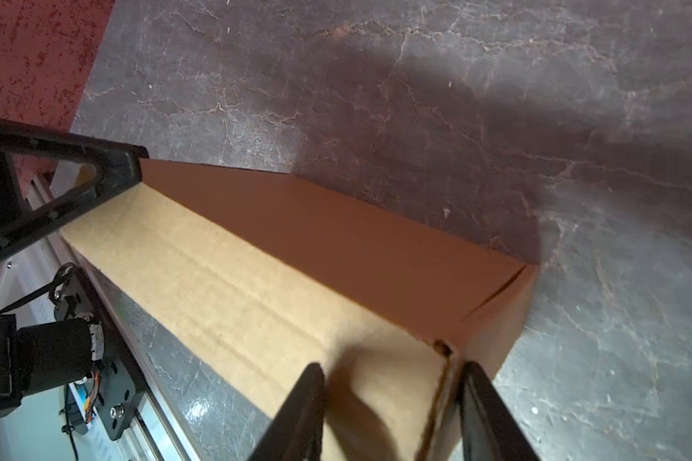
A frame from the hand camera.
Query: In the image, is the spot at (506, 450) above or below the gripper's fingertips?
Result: below
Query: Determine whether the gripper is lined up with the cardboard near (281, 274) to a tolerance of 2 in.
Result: yes
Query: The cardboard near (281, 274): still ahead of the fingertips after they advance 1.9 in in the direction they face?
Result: no
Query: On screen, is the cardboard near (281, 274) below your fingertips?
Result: no
